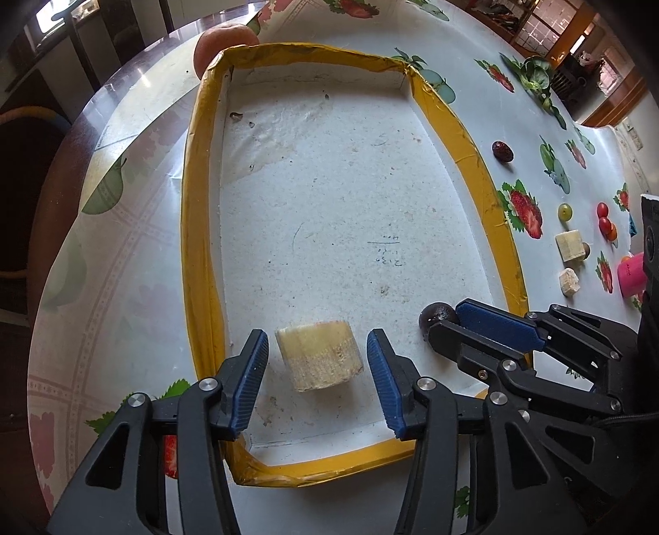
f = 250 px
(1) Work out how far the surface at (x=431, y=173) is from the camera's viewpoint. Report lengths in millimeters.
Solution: Roughly 183 millimeters.
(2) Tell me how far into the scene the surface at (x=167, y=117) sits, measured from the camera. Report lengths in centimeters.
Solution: It's roughly 16.4 centimeters from the lens.
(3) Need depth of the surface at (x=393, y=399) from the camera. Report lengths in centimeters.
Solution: Somewhere near 7.4 centimeters.
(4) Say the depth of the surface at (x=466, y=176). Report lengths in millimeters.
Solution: 165 millimeters from the camera.
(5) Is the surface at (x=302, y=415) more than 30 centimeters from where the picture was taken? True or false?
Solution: False
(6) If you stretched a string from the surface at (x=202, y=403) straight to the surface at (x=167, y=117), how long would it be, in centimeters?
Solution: Approximately 22.2 centimeters.
